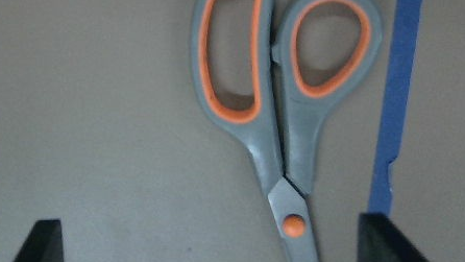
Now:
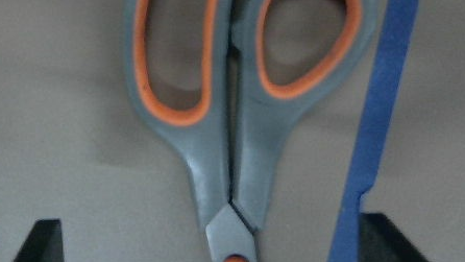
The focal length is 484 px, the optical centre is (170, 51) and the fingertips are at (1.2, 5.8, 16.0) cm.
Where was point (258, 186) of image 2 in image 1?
[304, 163]
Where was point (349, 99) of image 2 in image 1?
[371, 92]
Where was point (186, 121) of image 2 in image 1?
[244, 119]
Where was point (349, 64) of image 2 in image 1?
[366, 67]
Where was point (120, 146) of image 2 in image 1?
[197, 140]
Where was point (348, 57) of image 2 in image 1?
[364, 63]
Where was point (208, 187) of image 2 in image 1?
[266, 166]
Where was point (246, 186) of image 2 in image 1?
[295, 163]
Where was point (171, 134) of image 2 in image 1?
[234, 129]
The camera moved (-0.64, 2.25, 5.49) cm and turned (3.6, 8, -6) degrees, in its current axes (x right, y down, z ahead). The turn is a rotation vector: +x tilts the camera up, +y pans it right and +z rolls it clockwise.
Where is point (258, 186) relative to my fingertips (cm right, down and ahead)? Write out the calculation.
Match in image 1: (304, 163)
Lens distortion: small
Corrected for the turn = (304, 163) rotated by (-3.6, -8, 6) degrees = (222, 202)
Shift in x = 222 - 258 = -36 px
Pixels from centre = 222 - 170 = 52 px
Depth = (focal length * move right - pixels from centre * move ahead) / shift = (484 * (-0.64) - 52 * 5.49) / (-36) = (-309.76 - 285.48) / (-36) = -595.24 / (-36) = 16.5 cm
Right of the camera = (x - centre x) * depth / focal length = (258 - 170) * 16.5 / 484 = 3.0 cm
Down from the camera = (y - centre y) * depth / focal length = (186 - 51) * 16.5 / 484 = 4.6 cm
Offset = (right, down, depth) - fingertips = (3.0, 4.6, 16.5) - (1.2, 5.8, 16.0) = (1.8, -1.2, 0.5) cm
If I closed now, would that point be between the fingertips? maybe
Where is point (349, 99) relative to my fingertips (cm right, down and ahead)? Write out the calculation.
Match in image 1: (371, 92)
Lens distortion: small
Corrected for the turn = (371, 92) rotated by (-3.6, -8, 6) degrees = (290, 137)
Shift in x = 290 - 349 = -59 px
Pixels from centre = 290 - 170 = 120 px
Depth = (focal length * move right - pixels from centre * move ahead) / shift = (484 * (-0.64) - 120 * 5.49) / (-59) = (-309.76 - 658.8) / (-59) = -968.56 / (-59) = 16.4 cm
Right of the camera = (x - centre x) * depth / focal length = (349 - 170) * 16.4 / 484 = 6.1 cm
Down from the camera = (y - centre y) * depth / focal length = (99 - 51) * 16.4 / 484 = 1.6 cm
Offset = (right, down, depth) - fingertips = (6.1, 1.6, 16.4) - (1.2, 5.8, 16.0) = (4.9, -4.2, 0.4) cm
If I closed now, would that point be between the fingertips? no
